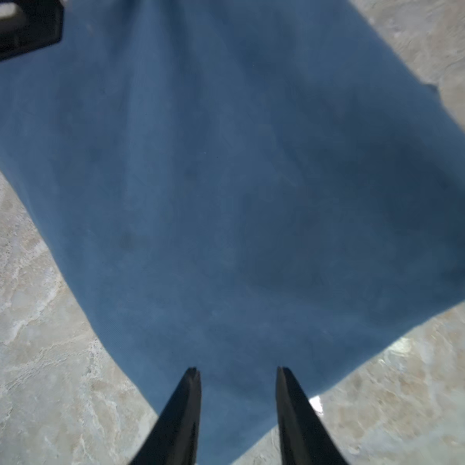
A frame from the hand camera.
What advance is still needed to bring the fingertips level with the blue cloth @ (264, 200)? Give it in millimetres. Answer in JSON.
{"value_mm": 81}

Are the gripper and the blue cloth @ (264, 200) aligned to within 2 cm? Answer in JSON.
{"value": false}

